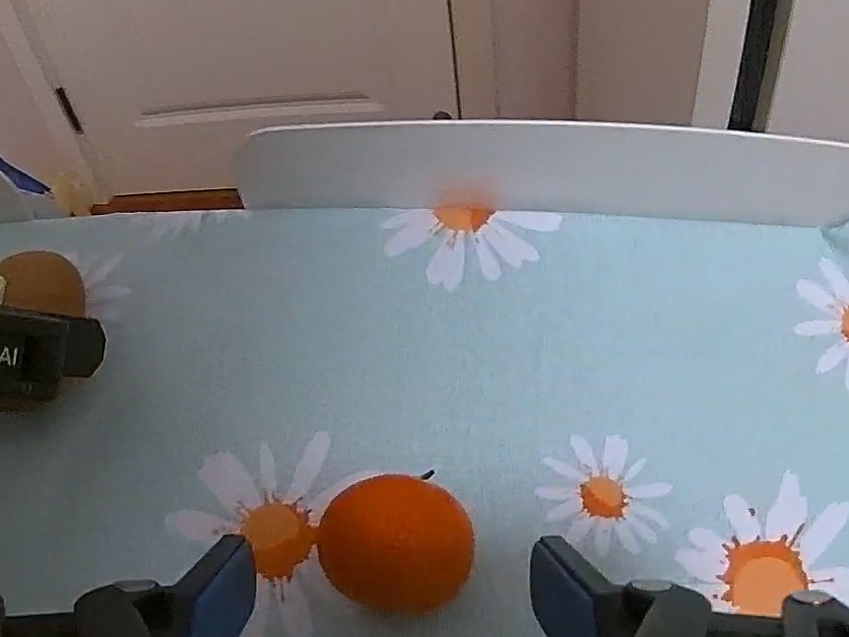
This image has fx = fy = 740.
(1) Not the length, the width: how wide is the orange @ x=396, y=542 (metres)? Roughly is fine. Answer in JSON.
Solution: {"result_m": 0.04}
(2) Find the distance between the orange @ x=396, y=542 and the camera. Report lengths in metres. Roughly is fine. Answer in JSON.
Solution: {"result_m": 0.16}
